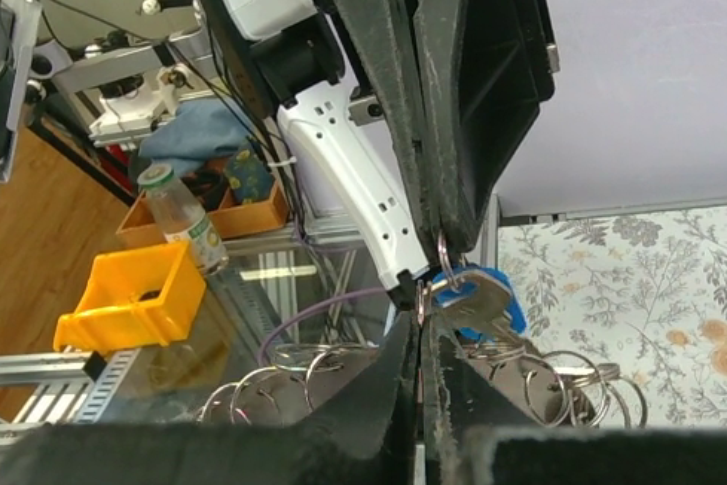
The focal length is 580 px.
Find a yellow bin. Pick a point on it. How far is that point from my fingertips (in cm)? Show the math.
Where the fingertips would meet: at (423, 323), depth ≈ 14.9 cm
Yellow bin: at (158, 314), depth ≈ 71.0 cm
Forward = object depth - fingertip depth = 71.0 - 14.9 = 56.1 cm
Right of the fingertips ≈ -32.7 cm
Down from the fingertips ≈ 6.0 cm
Straight-line distance = √(forward² + right² + down²) = √(56.1² + (-32.7)² + 6.0²) = 65.2 cm
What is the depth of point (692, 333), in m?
0.599
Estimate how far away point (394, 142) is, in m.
0.158
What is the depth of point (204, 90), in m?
1.296
